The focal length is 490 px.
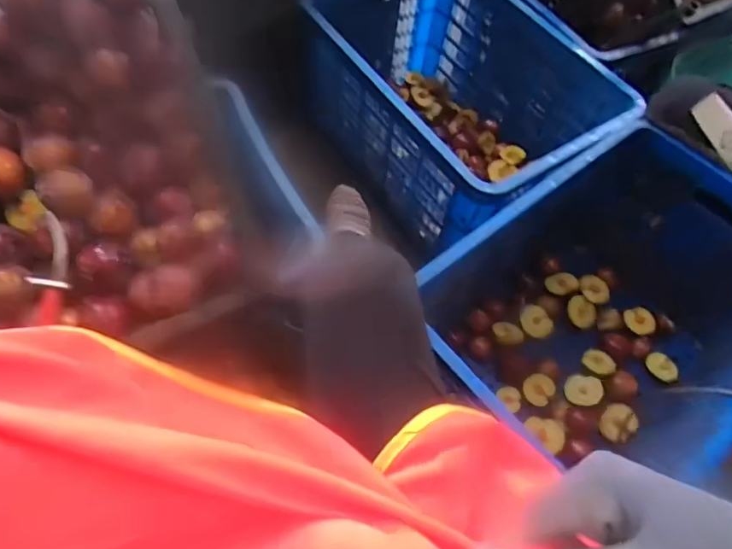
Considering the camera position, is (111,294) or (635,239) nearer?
(111,294)

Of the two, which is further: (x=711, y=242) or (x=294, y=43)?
(x=294, y=43)

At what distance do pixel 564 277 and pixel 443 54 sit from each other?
59.2 centimetres

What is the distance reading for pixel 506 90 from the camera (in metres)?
1.06

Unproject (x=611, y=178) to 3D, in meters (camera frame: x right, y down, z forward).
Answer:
(0.468, -0.184, 0.951)

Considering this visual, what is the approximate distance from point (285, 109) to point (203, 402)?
0.76 meters

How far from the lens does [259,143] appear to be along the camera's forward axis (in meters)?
0.69

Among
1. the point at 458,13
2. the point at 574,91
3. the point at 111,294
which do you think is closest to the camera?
the point at 111,294

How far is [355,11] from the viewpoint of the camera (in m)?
1.03

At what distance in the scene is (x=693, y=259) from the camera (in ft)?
2.78

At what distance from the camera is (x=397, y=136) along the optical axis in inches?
32.92

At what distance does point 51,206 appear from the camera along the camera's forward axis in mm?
505

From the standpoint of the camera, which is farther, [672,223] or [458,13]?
[458,13]

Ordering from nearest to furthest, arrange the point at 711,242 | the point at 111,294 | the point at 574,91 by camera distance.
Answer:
the point at 111,294, the point at 711,242, the point at 574,91

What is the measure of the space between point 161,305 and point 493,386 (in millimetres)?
579

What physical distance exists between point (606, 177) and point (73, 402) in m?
0.95

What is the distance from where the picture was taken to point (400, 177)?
0.89 meters

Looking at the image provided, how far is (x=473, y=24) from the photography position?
105.9cm

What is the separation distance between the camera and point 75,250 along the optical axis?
52.2 cm

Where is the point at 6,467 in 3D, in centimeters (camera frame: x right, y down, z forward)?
(-19.7, 10.6, 26.7)

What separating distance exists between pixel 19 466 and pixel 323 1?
957 millimetres

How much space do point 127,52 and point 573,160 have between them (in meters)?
0.60

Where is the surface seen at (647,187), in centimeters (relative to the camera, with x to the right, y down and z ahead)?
(50.1, -15.5, 88.9)
